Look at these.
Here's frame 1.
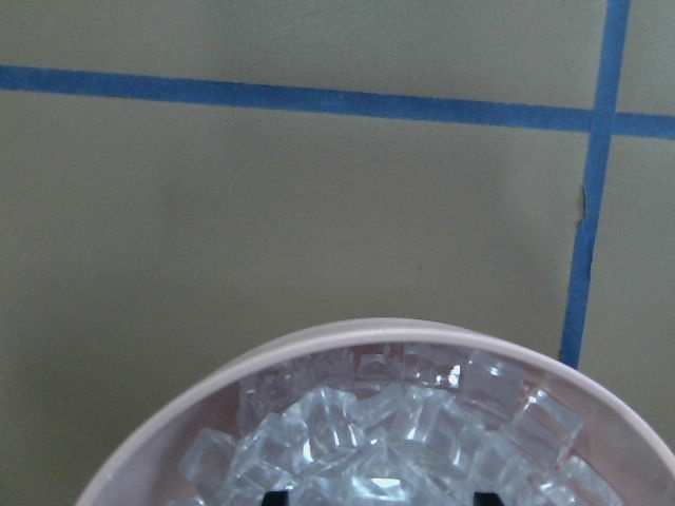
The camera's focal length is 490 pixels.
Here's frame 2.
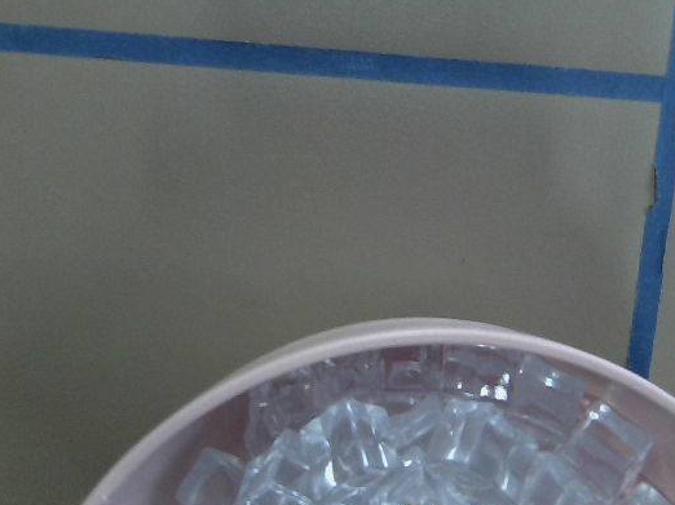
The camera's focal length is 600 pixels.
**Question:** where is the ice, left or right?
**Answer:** right

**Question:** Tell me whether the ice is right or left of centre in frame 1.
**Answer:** right

